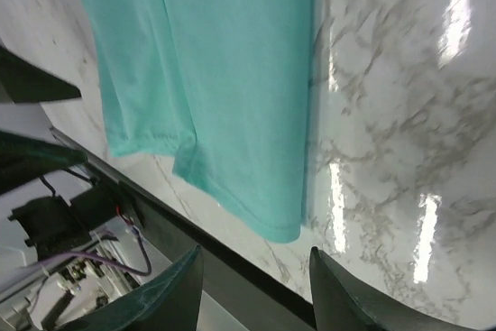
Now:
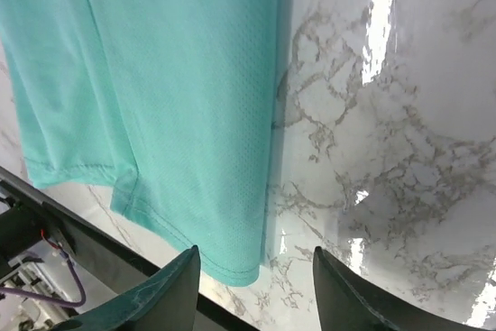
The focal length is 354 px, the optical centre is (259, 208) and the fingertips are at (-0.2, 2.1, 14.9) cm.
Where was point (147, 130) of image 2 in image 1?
[204, 96]
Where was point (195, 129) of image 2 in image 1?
[243, 91]
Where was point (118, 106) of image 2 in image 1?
[181, 76]
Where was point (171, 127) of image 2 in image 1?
[224, 92]
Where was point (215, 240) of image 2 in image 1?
[260, 197]
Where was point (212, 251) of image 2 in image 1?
[258, 207]
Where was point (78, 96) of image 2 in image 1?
[149, 70]
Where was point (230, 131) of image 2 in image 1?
[272, 89]
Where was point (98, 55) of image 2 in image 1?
[165, 29]
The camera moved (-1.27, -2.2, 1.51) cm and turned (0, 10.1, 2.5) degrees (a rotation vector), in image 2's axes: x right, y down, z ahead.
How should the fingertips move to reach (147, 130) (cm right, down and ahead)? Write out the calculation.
Match in image 1: (204, 96)
Lens distortion: small
With the camera's turn undone = (204, 96) rotated by (0, -10.1, -2.5) degrees = (132, 95)
Parallax in y = 95 - 130 = -35 px
Pixels from centre = 95 - 208 = -113 px
Depth = (focal length * move down - pixels from centre * move ahead) / parallax = (354 * (-2.2) - (-113) * 1.51) / (-35) = (-778.8 - (-170.63)) / (-35) = -608.17 / (-35) = 17.4 cm
Right of the camera = (x - centre x) * depth / focal length = (147 - 259) * 17.4 / 354 = -5.5 cm
Down from the camera = (y - centre y) * depth / focal length = (130 - 208) * 17.4 / 354 = -3.8 cm
From the fingertips = (right, down, depth) - fingertips = (-5.5, -3.8, 17.4) - (-0.2, 2.1, 14.9) = (-5.3, -5.9, 2.5) cm
Would closing now pinch that exact spot? no
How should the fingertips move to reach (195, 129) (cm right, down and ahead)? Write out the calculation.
Match in image 1: (243, 91)
Lens distortion: small
With the camera's turn undone = (243, 91) rotated by (0, -10.1, -2.5) degrees = (174, 90)
Parallax in y = 90 - 129 = -39 px
Pixels from centre = 90 - 208 = -118 px
Depth = (focal length * move down - pixels from centre * move ahead) / parallax = (354 * (-2.2) - (-118) * 1.51) / (-39) = (-778.8 - (-178.18)) / (-39) = -600.62 / (-39) = 15.4 cm
Right of the camera = (x - centre x) * depth / focal length = (195 - 259) * 15.4 / 354 = -2.8 cm
Down from the camera = (y - centre y) * depth / focal length = (129 - 208) * 15.4 / 354 = -3.4 cm
From the fingertips = (right, down, depth) - fingertips = (-2.8, -3.4, 15.4) - (-0.2, 2.1, 14.9) = (-2.6, -5.5, 0.5) cm
Would closing now pinch that exact spot? no
